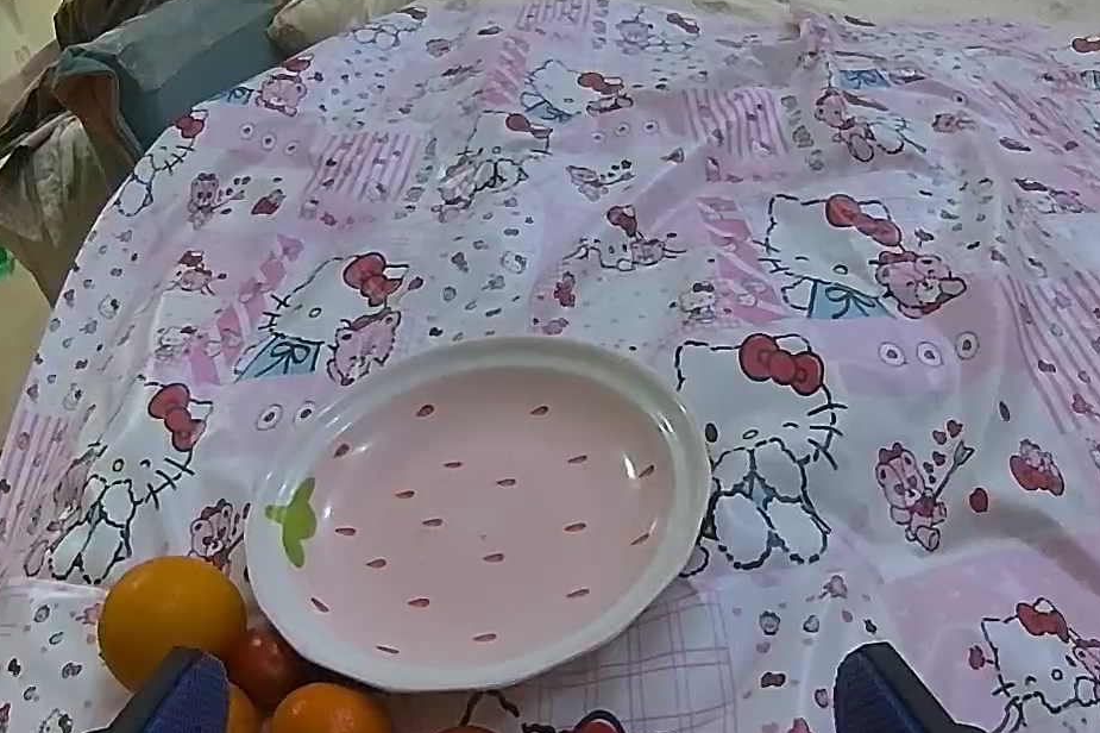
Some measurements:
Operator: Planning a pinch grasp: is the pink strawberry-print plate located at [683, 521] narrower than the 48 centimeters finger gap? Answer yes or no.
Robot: Yes.
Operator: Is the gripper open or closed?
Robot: The gripper is open, with its two fingers spread widely apart.
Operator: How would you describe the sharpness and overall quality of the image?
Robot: The image is somewhat soft and grainy, but the main objects remain clearly recognizable.
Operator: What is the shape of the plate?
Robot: Oval
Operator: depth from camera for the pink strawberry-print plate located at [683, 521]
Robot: 27.6 centimeters.
